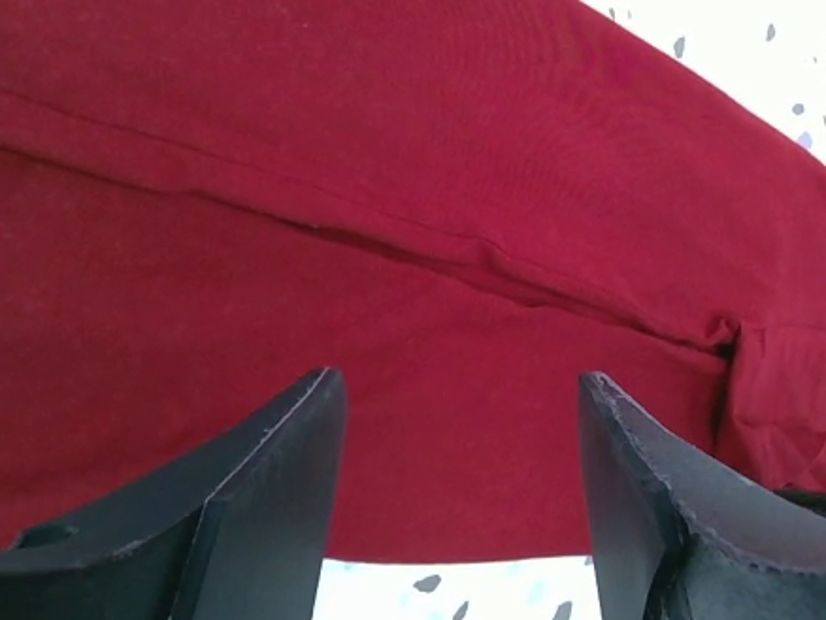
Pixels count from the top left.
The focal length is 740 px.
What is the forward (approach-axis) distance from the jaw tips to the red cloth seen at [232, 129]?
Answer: 0.106m.
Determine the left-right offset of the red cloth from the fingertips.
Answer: 0.075m to the left.
